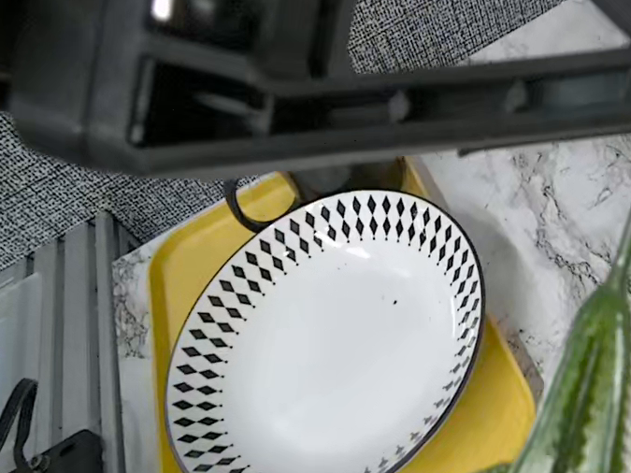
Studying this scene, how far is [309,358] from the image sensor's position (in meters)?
0.432

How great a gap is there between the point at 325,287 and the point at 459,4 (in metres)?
0.309

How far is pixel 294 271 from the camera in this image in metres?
0.474

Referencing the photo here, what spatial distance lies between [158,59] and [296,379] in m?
0.361

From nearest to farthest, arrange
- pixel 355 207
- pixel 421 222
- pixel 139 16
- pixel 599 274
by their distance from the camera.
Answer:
1. pixel 139 16
2. pixel 599 274
3. pixel 421 222
4. pixel 355 207

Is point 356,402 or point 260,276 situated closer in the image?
point 356,402

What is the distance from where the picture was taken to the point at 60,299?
2.014 feet

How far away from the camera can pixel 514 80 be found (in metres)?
0.085

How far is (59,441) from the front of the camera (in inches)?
19.71

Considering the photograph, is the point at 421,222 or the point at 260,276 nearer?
the point at 421,222

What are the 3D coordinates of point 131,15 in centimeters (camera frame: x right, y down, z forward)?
(-2.0, -2.4, 8.3)

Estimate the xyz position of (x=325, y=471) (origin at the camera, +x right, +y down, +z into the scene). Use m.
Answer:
(0.009, 0.125, 0.369)

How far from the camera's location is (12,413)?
517mm

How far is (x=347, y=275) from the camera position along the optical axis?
0.456 meters

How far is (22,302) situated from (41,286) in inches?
0.77

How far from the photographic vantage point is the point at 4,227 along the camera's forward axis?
66.1 centimetres

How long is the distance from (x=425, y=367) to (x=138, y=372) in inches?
9.04

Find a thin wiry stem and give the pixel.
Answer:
(626, 243)
